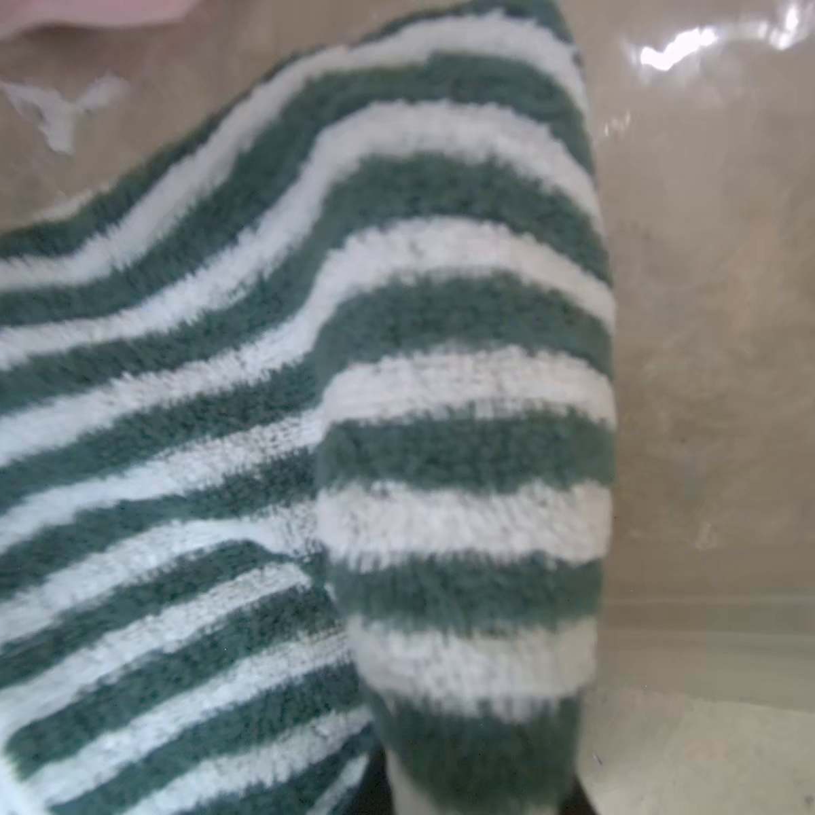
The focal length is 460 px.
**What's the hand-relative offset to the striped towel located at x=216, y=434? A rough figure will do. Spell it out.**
Five centimetres to the left, four centimetres up, two centimetres forward

